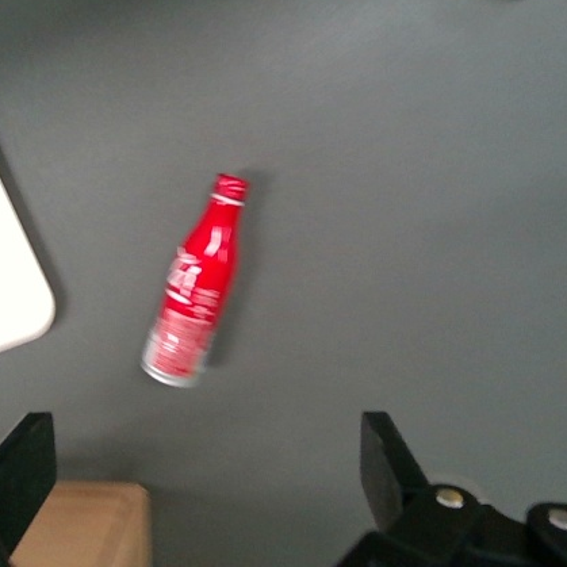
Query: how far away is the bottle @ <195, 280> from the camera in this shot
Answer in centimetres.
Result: About 43.3 cm
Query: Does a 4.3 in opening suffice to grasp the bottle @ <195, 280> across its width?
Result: Yes
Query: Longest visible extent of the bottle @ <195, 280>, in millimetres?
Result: About 189 mm
